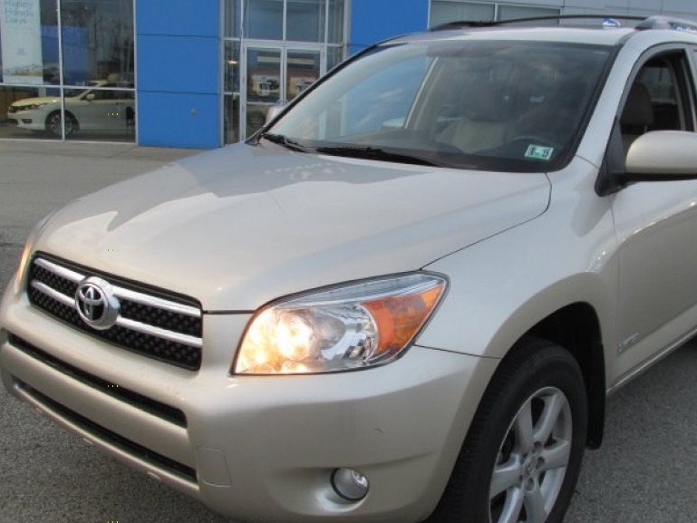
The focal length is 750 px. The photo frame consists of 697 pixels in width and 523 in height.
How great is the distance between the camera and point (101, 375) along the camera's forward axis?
2.13 meters

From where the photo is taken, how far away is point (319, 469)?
191cm

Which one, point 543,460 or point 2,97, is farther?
point 2,97

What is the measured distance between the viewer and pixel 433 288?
78.5 inches

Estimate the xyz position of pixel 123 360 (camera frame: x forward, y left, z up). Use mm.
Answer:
(2122, 621, -274)

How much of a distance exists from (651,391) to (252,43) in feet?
53.2

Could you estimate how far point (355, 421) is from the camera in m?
1.85

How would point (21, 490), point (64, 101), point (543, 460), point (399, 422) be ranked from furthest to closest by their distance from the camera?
point (64, 101), point (21, 490), point (543, 460), point (399, 422)

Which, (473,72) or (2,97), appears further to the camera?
(2,97)

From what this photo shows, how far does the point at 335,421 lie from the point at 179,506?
118 centimetres

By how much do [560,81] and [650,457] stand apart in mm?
1654

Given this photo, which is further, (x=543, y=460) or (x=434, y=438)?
(x=543, y=460)

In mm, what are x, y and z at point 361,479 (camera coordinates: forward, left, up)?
(1943, -33, -566)

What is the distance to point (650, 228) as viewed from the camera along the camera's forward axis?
2.82m

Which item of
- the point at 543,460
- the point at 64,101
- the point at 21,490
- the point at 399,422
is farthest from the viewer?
the point at 64,101

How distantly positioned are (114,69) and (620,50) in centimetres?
1709

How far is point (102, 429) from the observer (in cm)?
223

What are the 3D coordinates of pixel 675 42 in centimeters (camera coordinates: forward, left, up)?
(337, -149, 100)

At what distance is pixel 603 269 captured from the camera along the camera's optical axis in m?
2.50

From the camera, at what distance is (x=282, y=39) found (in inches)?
734

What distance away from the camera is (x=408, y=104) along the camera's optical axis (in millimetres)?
3413

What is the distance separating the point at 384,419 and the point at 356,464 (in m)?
0.14

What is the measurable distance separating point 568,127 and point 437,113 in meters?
0.65
